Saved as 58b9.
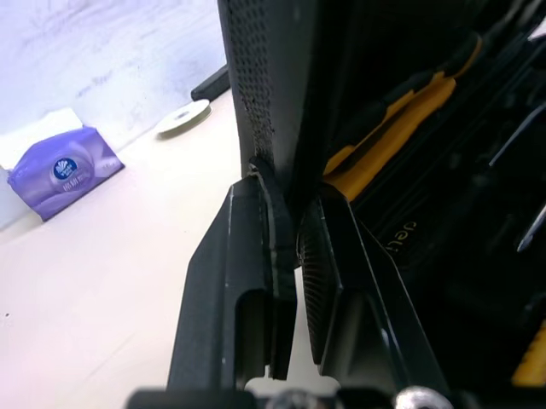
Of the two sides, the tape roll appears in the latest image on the left.
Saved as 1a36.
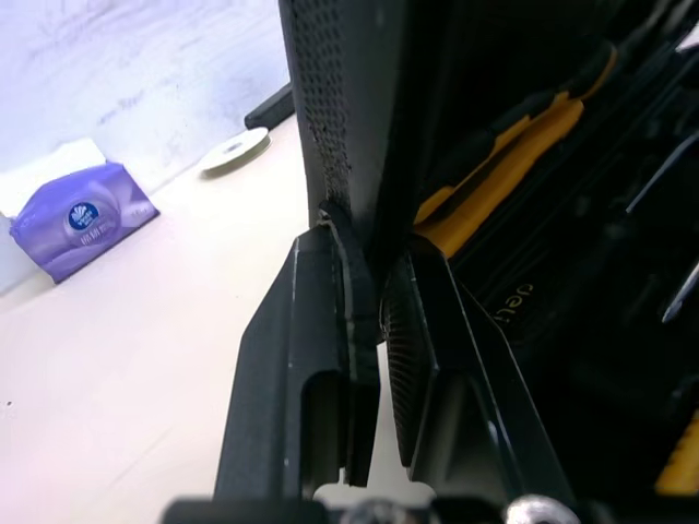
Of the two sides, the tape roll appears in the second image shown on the left.
